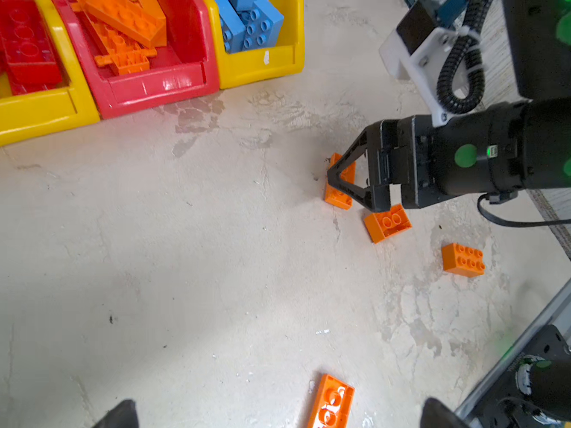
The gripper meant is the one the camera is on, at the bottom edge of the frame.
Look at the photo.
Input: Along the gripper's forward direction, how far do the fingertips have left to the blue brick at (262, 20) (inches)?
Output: 12.8
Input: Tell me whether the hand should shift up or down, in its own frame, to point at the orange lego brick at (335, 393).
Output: down
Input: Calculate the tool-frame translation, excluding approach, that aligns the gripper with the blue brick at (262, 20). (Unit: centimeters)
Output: left: 2.0, up: 15.6
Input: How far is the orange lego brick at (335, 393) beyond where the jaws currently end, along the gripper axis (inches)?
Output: 4.7
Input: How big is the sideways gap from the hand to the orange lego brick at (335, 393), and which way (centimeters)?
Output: right: 5.2
